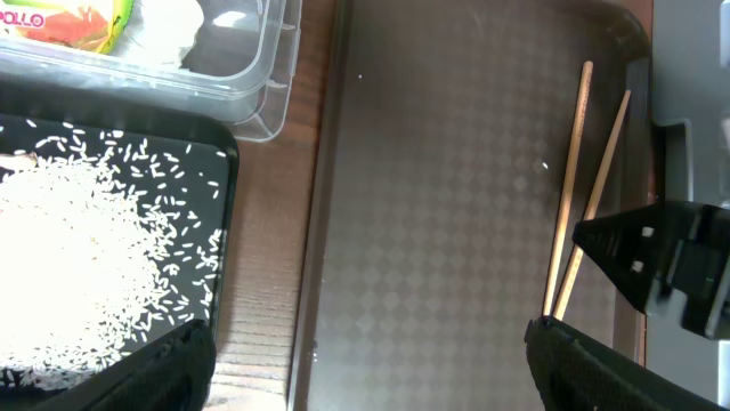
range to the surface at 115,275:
240 millimetres
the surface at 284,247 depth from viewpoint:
269 millimetres
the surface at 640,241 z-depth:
223 millimetres
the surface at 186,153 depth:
255 millimetres
